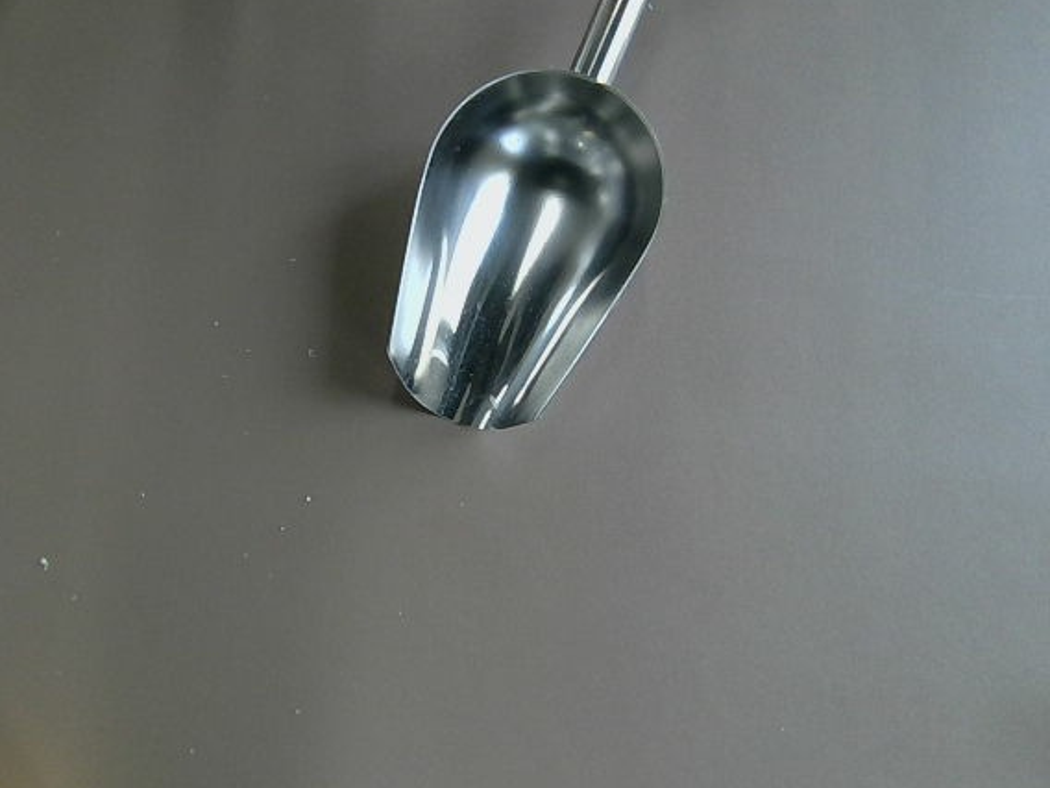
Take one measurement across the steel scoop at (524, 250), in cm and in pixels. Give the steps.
True size ≈ 17.2 cm
Opposite edges: (475, 425), (589, 25)
Size in pixels = √((589 - 475)² + (425 - 25)²) = 416 px
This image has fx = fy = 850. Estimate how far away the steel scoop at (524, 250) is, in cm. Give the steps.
Depth = focal length × true size / size in pixels = 850 × 17.2 / 416 = 35.1 cm
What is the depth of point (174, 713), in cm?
35.4
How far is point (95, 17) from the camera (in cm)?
39.9
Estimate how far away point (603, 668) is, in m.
0.358
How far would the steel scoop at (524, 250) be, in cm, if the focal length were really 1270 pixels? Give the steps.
Depth = focal length × true size / size in pixels = 1270 × 17.2 / 416 = 52.5 cm
